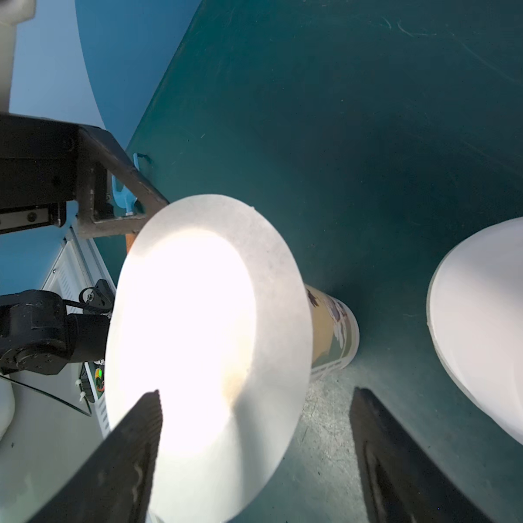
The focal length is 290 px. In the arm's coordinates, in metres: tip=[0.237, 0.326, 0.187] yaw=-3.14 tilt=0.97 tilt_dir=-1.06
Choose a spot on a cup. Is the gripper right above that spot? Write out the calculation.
Cup: pixel (334, 325)
Spot straight below the gripper: (261, 415)
Error right in the image ≈ -0.009 m, ignoring height (the point only appears right of the landing spot because of the viewpoint)
Error up in the image ≈ 0.039 m
Image right, in the arm's axes = (cos(yaw), sin(yaw)) = (cos(-3.14), sin(-3.14)) = (-1.000, -0.002)
Image up, in the arm's axes = (-sin(yaw), cos(yaw)) = (0.002, -1.000)
Move = error right × image right + error up × image up = -0.009 × (-1.000, -0.002) + 0.039 × (0.002, -1.000) = (0.009, -0.039) m
New position = tip + move = (0.237, 0.326) + (0.009, -0.039) = (0.246, 0.287) m
Distance to move = √(0.009² + (-0.039)²) = 0.040 m
Lined up (within 0.02 m)? 0.040 ≥ 0.02, so no
